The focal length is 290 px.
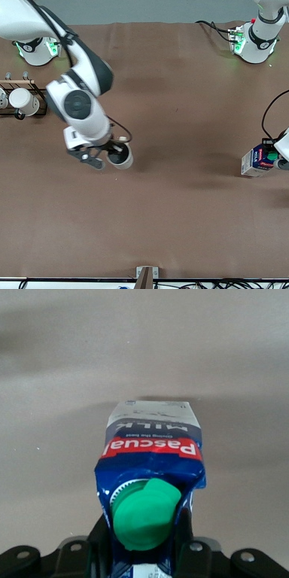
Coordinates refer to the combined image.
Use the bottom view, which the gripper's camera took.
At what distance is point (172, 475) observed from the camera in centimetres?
14.3

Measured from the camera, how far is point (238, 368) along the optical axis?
0.34 meters

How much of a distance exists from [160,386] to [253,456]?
0.15 metres

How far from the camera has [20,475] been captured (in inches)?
15.50

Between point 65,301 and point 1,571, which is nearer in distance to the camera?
point 1,571

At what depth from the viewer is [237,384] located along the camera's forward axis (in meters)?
0.35

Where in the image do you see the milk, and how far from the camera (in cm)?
(149, 475), 14.1 cm

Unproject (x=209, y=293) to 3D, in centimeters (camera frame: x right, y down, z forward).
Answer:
(7.5, -16.1, 32.4)

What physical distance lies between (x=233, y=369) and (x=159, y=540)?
0.26 metres

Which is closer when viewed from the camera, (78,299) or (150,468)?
(150,468)

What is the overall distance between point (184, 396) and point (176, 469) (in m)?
0.22

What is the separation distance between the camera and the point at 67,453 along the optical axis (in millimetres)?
383

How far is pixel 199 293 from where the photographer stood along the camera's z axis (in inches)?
12.79

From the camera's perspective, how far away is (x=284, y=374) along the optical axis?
1.128 feet

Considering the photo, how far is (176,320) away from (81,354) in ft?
0.39

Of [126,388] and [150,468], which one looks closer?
[150,468]

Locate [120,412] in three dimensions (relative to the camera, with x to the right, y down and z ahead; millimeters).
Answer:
(-19, -17, 238)

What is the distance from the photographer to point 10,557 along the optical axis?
11.3 cm
